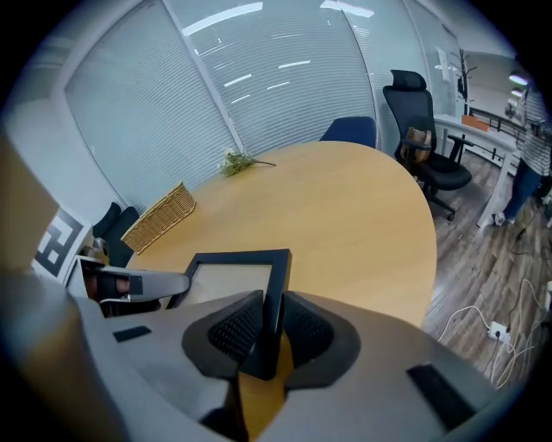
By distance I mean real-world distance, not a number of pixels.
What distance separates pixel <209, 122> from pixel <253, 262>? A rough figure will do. about 87 centimeters
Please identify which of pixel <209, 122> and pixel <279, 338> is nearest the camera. pixel <279, 338>
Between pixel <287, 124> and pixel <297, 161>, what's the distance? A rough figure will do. about 53 centimeters
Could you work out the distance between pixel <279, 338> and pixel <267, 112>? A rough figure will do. about 94 centimeters
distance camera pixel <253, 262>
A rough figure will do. about 13 centimeters
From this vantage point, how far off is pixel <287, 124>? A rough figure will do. about 69 centimeters
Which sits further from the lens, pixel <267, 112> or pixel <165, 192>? pixel <165, 192>
